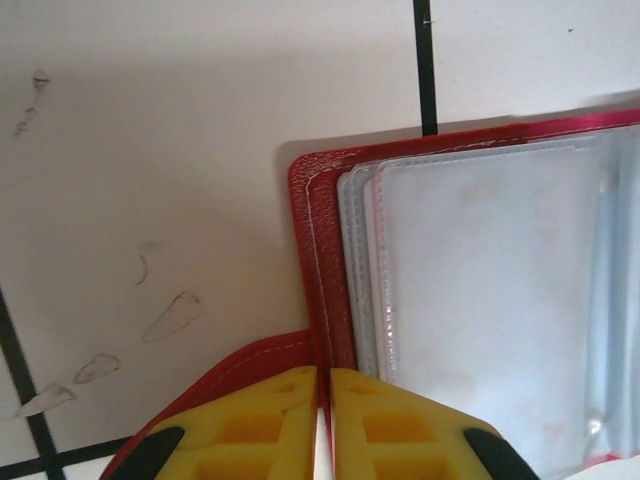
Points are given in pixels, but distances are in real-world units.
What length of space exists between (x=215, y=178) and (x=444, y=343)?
0.219 feet

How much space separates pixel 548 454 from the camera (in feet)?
0.364

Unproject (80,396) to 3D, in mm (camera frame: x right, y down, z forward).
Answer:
(-55, 35, 90)

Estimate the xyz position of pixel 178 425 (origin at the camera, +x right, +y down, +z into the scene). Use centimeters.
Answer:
(-2.3, 3.0, 6.4)

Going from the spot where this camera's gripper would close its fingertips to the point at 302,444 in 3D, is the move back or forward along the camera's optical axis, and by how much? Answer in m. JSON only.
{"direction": "back", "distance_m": 0.034}

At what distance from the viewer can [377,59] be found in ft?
0.283

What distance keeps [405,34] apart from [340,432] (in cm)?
8.1

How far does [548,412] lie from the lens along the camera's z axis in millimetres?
108

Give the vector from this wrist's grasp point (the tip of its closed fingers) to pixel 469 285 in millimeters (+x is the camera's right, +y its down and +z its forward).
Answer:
(35, -24, 1)

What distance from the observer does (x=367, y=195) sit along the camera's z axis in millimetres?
86

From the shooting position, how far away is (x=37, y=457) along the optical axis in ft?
0.299

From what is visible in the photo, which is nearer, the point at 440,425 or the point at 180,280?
the point at 440,425

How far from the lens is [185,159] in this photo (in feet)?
0.274

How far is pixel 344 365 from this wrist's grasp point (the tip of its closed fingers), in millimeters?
7

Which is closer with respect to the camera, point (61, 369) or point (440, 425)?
point (440, 425)

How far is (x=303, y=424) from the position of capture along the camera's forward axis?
0.215 feet

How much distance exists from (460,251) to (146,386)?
0.263ft

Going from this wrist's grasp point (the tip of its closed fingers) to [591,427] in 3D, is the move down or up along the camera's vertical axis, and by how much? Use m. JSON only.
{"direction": "down", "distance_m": 0.019}

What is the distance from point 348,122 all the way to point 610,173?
0.066 meters

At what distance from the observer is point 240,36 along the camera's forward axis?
0.080 m

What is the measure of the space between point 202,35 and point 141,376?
0.076 m

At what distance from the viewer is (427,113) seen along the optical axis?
9.1 cm

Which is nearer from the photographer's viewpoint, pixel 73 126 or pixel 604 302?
pixel 73 126

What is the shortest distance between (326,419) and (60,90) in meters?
0.093

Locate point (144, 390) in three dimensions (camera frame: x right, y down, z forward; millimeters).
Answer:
(-41, 35, 92)
